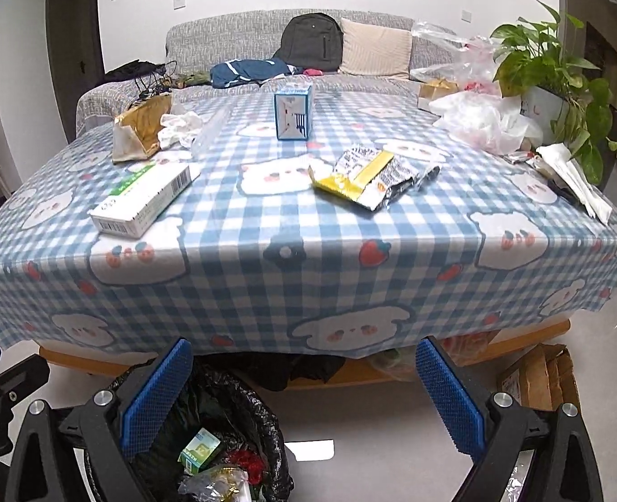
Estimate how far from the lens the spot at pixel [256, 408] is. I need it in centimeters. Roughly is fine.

about 29cm

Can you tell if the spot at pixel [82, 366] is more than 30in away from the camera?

no

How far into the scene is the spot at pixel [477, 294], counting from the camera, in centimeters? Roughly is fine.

about 25cm

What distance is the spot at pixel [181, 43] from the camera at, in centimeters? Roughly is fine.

about 124cm

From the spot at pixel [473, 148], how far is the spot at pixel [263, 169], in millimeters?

about 340mm

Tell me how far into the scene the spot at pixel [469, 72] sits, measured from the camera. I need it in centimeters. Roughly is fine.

about 45cm

